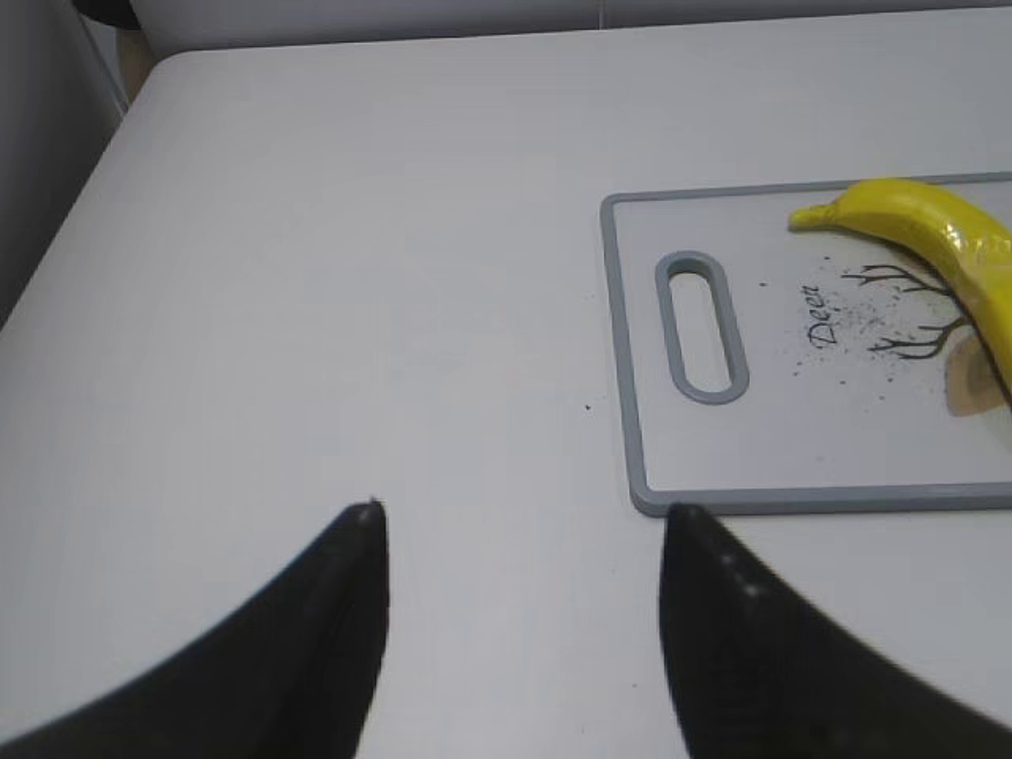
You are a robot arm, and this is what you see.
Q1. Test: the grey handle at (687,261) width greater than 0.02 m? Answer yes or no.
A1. Yes

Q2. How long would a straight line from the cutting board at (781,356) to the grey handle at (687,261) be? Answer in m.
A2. From the cutting board at (781,356) to the grey handle at (687,261) it is 0.086 m.

